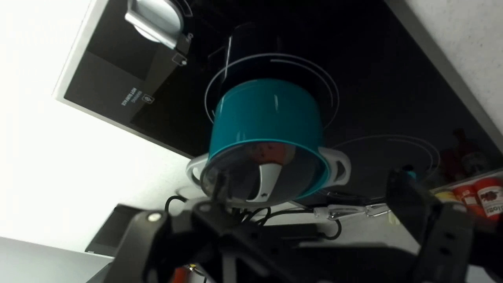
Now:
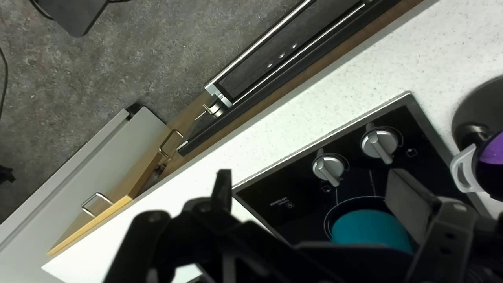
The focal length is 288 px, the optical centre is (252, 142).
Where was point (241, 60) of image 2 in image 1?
out of view
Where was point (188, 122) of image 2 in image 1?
hidden
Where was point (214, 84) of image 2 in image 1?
out of view
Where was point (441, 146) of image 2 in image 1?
out of view
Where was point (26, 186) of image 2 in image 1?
out of view
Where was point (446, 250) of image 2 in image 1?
on the gripper
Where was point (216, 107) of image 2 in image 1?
out of view
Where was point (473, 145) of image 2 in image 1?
out of view
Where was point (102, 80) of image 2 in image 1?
out of view
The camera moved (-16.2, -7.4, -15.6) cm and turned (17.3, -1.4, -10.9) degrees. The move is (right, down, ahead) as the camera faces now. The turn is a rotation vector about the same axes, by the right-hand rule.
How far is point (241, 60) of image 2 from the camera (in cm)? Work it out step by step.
In image 1: out of view, so can't triangulate
Depth by eye ≈ 66.8 cm
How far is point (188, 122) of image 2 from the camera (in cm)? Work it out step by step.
In image 1: hidden, so can't triangulate
Depth by eye ≈ 98.0 cm
